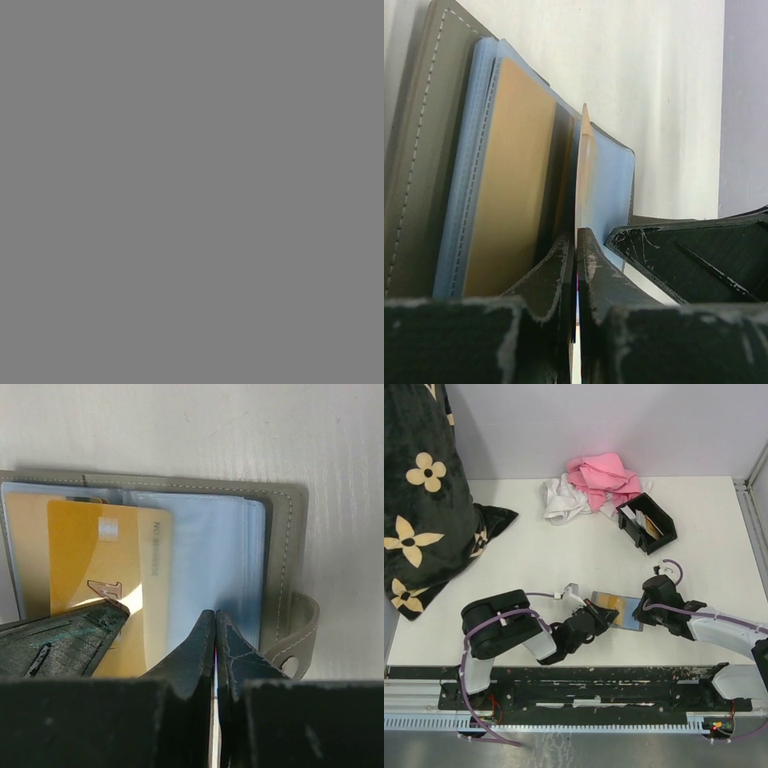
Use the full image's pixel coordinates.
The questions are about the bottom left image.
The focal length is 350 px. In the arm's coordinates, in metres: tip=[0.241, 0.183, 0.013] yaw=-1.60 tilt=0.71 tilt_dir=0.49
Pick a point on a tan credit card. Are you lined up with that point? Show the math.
Tan credit card: at (98, 561)
Where the gripper would land if lowered vertically: (222, 609)
Gap right in the image ≈ -0.054 m
Gap up in the image ≈ 0.021 m
Image right, in the arm's axes = (cos(yaw), sin(yaw)) = (cos(-1.60), sin(-1.60)) = (-0.029, -1.000)
Image up, in the arm's axes = (-sin(yaw), cos(yaw)) = (1.000, -0.029)
Move = gap right × image right + gap up × image up = -0.054 × (-0.029, -1.000) + 0.021 × (1.000, -0.029) = (0.023, 0.053) m
New position = tip + move = (0.241, 0.183) + (0.023, 0.053) = (0.264, 0.236) m
Distance to move = √(0.023² + 0.053²) = 0.058 m
Lined up (within 0.02 m)? 0.058 ≥ 0.02, so no
